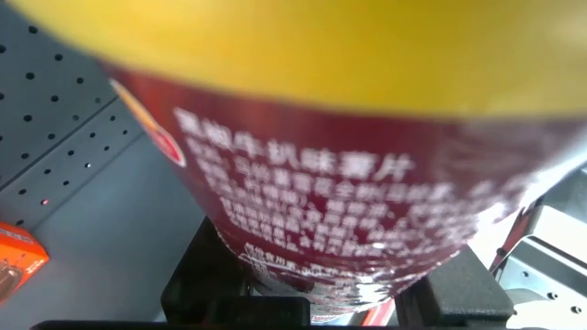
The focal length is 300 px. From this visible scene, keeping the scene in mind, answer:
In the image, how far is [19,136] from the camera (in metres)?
0.247

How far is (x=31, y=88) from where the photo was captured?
0.236 meters

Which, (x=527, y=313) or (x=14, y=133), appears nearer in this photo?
(x=14, y=133)

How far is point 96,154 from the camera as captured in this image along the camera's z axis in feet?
0.986

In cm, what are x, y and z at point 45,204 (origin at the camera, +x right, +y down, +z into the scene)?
(-23.6, 3.8, 28.6)

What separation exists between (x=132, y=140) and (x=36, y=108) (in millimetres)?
87

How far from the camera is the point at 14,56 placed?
217 mm

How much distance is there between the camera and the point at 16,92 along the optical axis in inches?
9.05

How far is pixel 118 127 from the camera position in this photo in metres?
0.307

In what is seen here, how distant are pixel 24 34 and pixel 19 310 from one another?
0.776ft

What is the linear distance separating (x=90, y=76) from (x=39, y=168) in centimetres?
9.5

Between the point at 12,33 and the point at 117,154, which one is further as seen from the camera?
the point at 117,154

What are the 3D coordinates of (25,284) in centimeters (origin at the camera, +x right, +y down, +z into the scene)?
(-24.3, 10.9, 27.1)

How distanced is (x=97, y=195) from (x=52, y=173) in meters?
0.042

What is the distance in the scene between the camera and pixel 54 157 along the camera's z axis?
275 millimetres

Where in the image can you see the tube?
(349,184)

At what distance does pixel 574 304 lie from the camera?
0.376 meters
